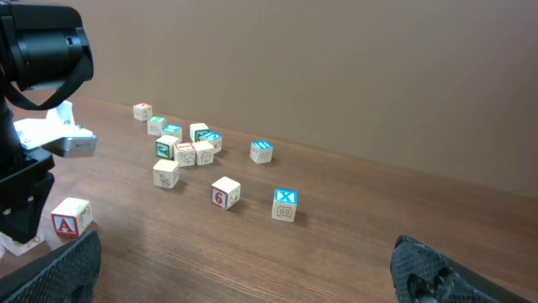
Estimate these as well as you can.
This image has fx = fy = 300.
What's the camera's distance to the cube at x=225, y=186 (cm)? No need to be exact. ~41 centimeters.
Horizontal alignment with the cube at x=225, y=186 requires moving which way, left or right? Left.
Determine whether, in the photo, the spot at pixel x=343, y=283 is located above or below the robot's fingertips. Below.
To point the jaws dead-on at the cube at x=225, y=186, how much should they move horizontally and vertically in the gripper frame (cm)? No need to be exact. Left: 3 centimeters, then down: 16 centimeters.
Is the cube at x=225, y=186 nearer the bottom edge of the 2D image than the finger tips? No.
